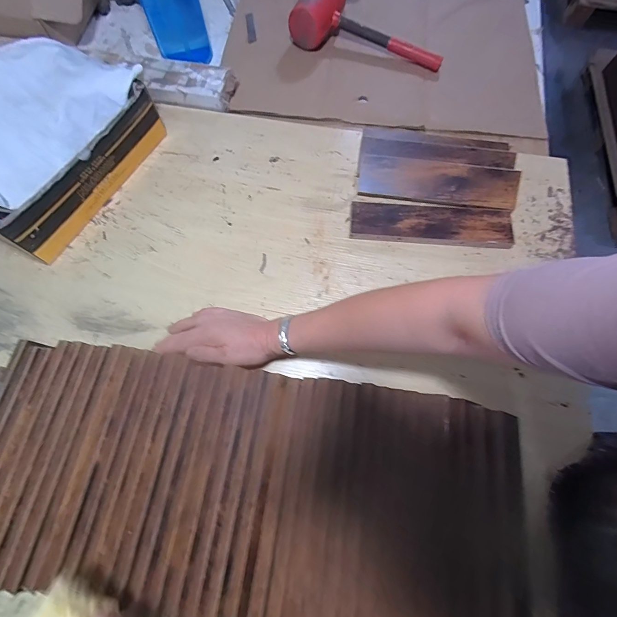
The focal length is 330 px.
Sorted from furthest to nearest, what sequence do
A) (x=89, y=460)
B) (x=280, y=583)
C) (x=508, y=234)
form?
1. (x=508, y=234)
2. (x=89, y=460)
3. (x=280, y=583)

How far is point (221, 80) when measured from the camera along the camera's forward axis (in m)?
0.615

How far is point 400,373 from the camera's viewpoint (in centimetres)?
44.8

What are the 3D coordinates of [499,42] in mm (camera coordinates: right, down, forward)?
(436, -609, 760)

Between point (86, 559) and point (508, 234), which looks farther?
point (508, 234)

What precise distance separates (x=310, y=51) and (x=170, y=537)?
0.863 metres

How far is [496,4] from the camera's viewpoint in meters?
0.713

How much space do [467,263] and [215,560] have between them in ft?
1.630

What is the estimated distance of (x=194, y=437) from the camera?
0.374 metres

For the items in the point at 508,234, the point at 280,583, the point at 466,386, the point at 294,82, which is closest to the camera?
the point at 280,583

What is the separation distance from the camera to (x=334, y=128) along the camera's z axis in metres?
0.609

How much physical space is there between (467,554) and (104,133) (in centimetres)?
70.5

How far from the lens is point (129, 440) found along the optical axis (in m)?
0.374

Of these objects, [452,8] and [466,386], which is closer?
[466,386]

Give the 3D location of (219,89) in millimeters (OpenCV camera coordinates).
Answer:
(-163, -401, 610)

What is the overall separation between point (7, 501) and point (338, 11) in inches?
38.04

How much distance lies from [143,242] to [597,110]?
2.205m

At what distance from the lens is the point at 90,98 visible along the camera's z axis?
0.484 m

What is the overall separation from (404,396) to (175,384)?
0.271 m

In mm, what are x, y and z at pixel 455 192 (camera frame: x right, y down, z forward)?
(231, -183, 523)

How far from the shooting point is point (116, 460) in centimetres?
36.8

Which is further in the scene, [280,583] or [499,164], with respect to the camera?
[499,164]

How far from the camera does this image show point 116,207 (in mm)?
549
